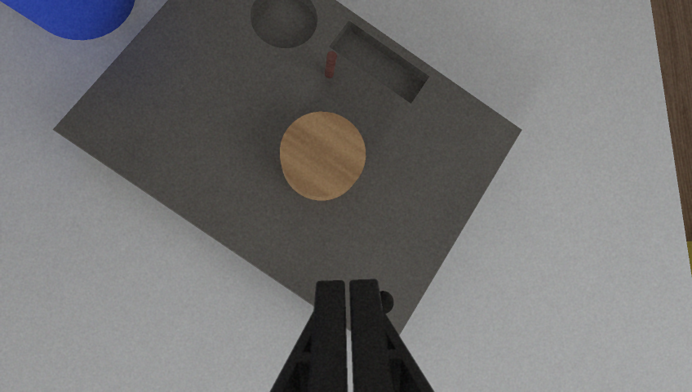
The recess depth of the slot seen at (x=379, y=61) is 0.7 cm.
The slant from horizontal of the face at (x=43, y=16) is 83 degrees.
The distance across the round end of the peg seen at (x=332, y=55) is 0.4 cm.
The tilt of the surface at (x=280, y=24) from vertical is 90 degrees.
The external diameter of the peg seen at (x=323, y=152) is 3.6 cm.
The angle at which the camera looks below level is 79 degrees.
